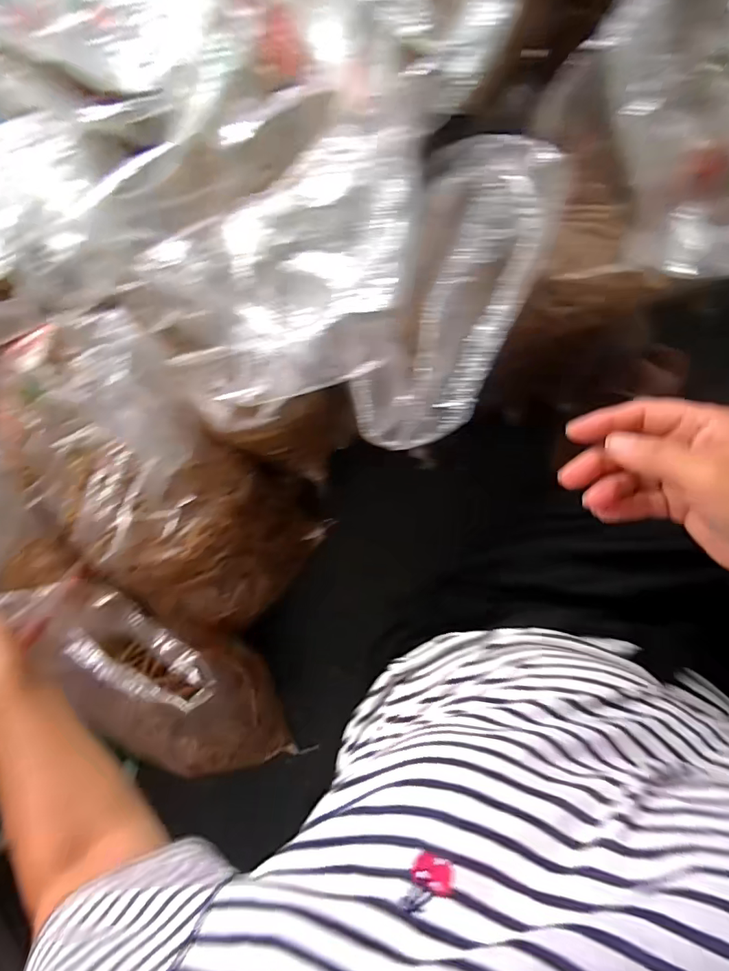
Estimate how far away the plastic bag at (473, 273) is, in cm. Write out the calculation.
Edges: (515, 135), (401, 450)
Real size ≈ 27.5 cm
Size in the image = √((515 − 401)² + (450 − 135)²) = 335 px
Focal length ≈ 470 px
Depth = focal length × real size / size in the image = 470 × 27.5 / 335 = 38.6 cm
